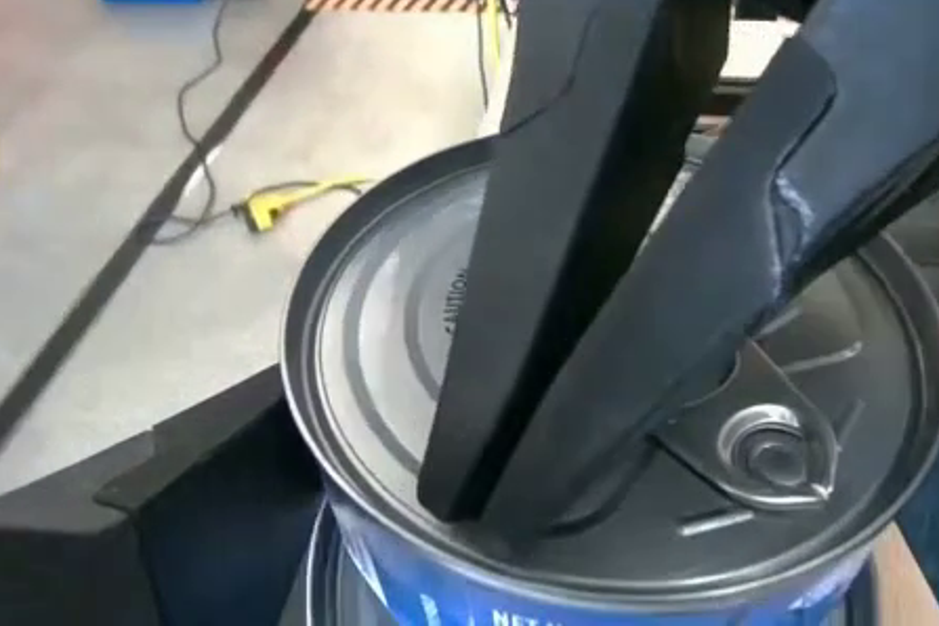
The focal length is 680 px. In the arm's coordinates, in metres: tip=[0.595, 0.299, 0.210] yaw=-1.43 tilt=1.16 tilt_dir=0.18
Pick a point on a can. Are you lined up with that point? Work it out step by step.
Can: pixel (702, 480)
Spot straight below the gripper: (602, 373)
Error right in the image ≈ 0.009 m
Error up in the image ≈ -0.029 m
Image right, in the arm's axes = (cos(yaw), sin(yaw)) = (cos(-1.43), sin(-1.43)) = (0.140, -0.990)
Image up, in the arm's axes = (-sin(yaw), cos(yaw)) = (0.990, 0.140)
Move = error right × image right + error up × image up = 0.009 × (0.140, -0.990) + (-0.029) × (0.990, 0.140) = (-0.027, -0.013) m
New position = tip + move = (0.595, 0.299) + (-0.027, -0.013) = (0.568, 0.286) m
Length of the move = √((-0.027)² + (-0.013)²) = 0.030 m
Lined up (within 0.02 m)? 0.030 ≥ 0.02, so no
